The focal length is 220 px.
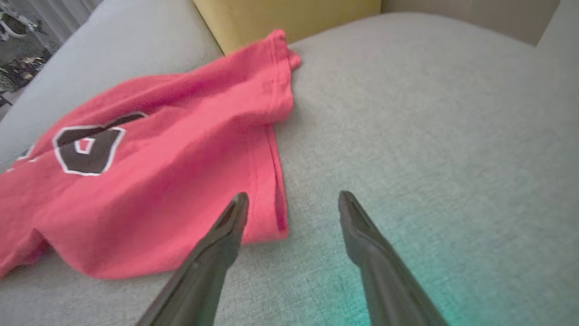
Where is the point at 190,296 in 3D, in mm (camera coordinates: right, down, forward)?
(-27, 32, 61)

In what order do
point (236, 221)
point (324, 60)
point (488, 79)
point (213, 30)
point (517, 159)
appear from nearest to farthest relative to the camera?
point (236, 221) → point (517, 159) → point (488, 79) → point (324, 60) → point (213, 30)

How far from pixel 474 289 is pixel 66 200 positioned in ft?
0.777

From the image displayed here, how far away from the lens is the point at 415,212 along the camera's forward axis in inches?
4.74

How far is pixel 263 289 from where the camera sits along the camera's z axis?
113 mm

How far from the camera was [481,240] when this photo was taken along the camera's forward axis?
4.21 inches

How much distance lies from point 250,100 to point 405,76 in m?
0.135

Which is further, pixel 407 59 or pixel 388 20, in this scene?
pixel 388 20

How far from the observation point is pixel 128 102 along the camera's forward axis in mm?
191

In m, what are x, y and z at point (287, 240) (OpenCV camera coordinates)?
(-0.001, 0.033, 0.125)

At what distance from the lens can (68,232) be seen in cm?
12.1

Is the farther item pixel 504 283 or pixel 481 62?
pixel 481 62

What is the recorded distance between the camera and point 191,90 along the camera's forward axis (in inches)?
8.47

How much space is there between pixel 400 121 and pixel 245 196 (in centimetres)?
12.6

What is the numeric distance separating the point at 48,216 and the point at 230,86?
179 mm

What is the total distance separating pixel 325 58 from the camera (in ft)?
0.796

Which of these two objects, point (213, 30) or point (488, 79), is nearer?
point (488, 79)

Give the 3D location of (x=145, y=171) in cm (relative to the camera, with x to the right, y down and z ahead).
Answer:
(-9.2, -0.7, 14.1)

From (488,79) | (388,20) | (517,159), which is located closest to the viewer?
(517,159)

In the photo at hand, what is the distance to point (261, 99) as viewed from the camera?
188 millimetres

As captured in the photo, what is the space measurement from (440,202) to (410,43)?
191 millimetres

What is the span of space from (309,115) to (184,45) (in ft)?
1.410

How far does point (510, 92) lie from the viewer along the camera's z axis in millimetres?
159
